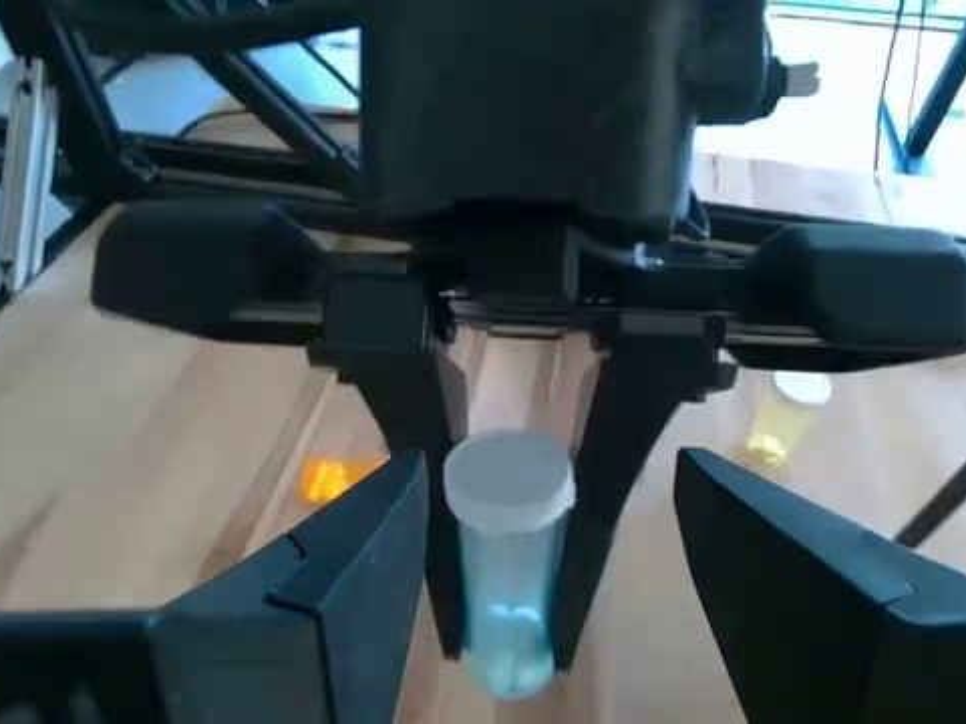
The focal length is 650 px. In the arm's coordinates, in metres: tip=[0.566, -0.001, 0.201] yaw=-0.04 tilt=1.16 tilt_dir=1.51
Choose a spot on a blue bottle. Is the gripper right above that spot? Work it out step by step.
Blue bottle: pixel (508, 544)
Going straight down, the gripper lands at: (539, 603)
Offset right in the picture ~ -0.007 m
Offset up in the picture ~ 0.004 m
Picture right, in the arm's axes = (cos(yaw), sin(yaw)) = (cos(-0.04), sin(-0.04)) = (0.999, -0.040)
Picture up, in the arm's axes = (-sin(yaw), cos(yaw)) = (0.040, 0.999)
Move = offset right * picture right + offset up * picture up = -0.007 * (0.999, -0.040) + 0.004 * (0.040, 0.999) = (-0.007, 0.004) m
Goal = tip + move = (0.566, -0.001) + (-0.007, 0.004) = (0.559, 0.003) m
Distance to move = sqrt((-0.007)**2 + 0.004**2) = 0.008 m
Lined up (within 0.02 m)? 0.008 < 0.02, so yes
